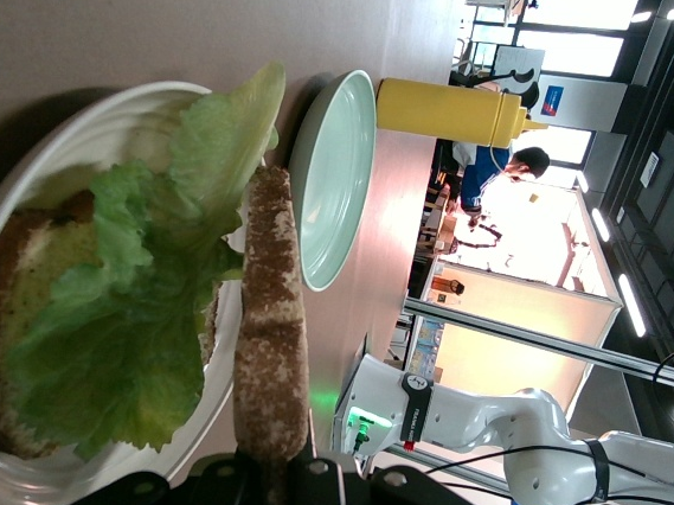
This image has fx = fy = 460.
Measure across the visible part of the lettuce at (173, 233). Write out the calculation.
True span ≈ 16.8 cm
Opposite edges: (69, 443), (251, 78)
Apparent span = sqrt((251 - 69)^2 + (443 - 78)^2) = 408 px
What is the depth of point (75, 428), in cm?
16.2
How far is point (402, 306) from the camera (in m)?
1.518
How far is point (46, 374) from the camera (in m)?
0.149
